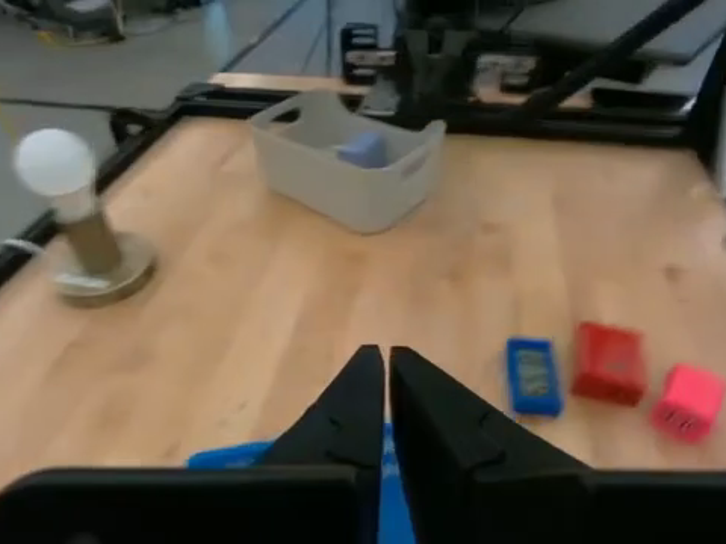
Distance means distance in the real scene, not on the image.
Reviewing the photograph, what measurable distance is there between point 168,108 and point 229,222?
1.061 feet

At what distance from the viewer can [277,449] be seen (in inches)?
2.46

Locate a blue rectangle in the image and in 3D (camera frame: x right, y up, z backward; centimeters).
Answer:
[534,377], at (12.8, -7.9, -37.2)

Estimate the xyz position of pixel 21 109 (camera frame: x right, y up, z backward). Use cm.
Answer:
(-215.9, 103.0, -297.8)

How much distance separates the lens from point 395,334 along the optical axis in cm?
42.2

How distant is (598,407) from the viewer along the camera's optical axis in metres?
0.369

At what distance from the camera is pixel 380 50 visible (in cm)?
46.5

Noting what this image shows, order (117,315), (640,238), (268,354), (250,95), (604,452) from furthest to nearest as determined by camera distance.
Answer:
(250,95) > (640,238) > (117,315) > (268,354) > (604,452)

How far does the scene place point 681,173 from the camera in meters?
0.634

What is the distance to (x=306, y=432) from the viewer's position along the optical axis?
0.066m

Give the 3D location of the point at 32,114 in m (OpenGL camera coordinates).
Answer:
(-2.066, 0.989, -2.945)

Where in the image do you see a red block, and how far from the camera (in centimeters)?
(608, 360), 36.6 centimeters

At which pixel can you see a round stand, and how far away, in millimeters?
[123,277], 451 millimeters

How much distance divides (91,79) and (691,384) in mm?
3940

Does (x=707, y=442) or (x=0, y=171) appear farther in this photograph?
(x=0, y=171)

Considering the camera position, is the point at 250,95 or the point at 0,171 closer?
the point at 250,95

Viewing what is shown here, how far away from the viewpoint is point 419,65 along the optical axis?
1.387ft

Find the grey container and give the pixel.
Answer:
(350, 159)

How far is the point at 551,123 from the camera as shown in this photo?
2.320 feet

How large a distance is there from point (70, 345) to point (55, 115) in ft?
10.438

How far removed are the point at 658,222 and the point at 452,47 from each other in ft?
1.016
